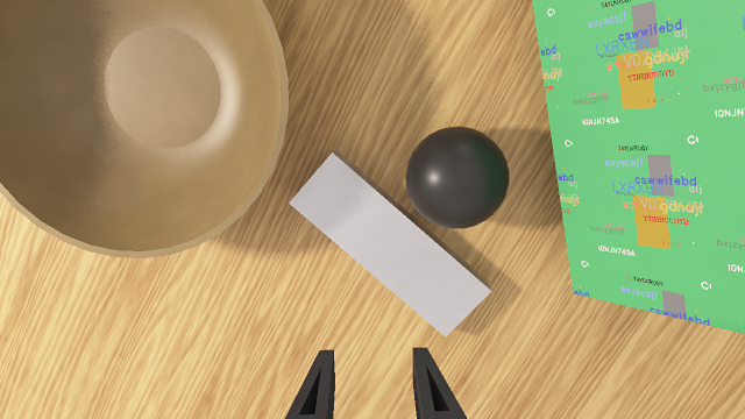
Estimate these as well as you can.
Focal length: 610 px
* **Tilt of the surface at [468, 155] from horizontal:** 36 deg
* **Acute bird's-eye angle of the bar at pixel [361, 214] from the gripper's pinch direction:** 42 deg
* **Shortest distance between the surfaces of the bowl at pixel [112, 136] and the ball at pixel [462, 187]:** 52mm
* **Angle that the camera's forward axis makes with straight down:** 14 deg
